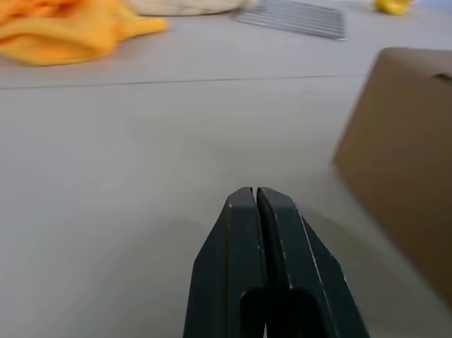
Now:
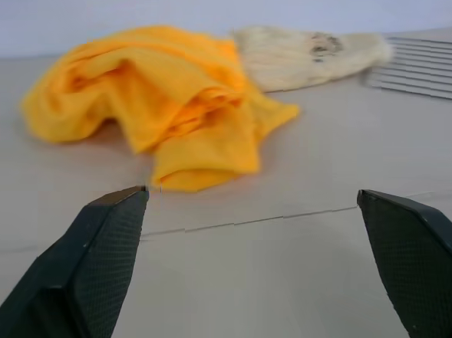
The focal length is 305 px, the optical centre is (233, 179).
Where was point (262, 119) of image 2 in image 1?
[127, 24]
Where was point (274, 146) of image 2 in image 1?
[136, 45]
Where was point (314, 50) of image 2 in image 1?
out of view
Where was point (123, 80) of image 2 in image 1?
out of view
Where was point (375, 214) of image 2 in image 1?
on the gripper
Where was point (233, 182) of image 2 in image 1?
[86, 61]
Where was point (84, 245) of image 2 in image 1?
on the gripper
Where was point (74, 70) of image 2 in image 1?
out of view
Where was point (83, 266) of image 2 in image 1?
on the gripper
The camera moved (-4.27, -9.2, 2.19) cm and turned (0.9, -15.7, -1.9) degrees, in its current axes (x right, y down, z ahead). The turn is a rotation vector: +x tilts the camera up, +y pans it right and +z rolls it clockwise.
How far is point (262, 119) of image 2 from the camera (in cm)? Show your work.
In image 1: (127, 24)
Lens distortion: small
Without the rotation = (127, 24) rotated by (-0.9, 15.7, 1.9) degrees = (220, 36)
Shift in y = 36 − 119 = -83 px
Pixels from centre = 36 − 179 = -143 px
Depth = (focal length × move down − pixels from centre × move ahead) / shift = (305 × (-9.2) − (-143) × 2.19) / (-83) = (-2806 − (-313.17)) / (-83) = -2492.83 / (-83) = 30.0 cm
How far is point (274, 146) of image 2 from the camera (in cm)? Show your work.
In image 1: (136, 45)
Lens distortion: small
Without the rotation = (136, 45) rotated by (-0.9, 15.7, 1.9) degrees = (227, 55)
Shift in y = 55 − 146 = -91 px
Pixels from centre = 55 − 179 = -124 px
Depth = (focal length × move down − pixels from centre × move ahead) / shift = (305 × (-9.2) − (-124) × 2.19) / (-91) = (-2806 − (-271.56)) / (-91) = -2534.44 / (-91) = 27.9 cm
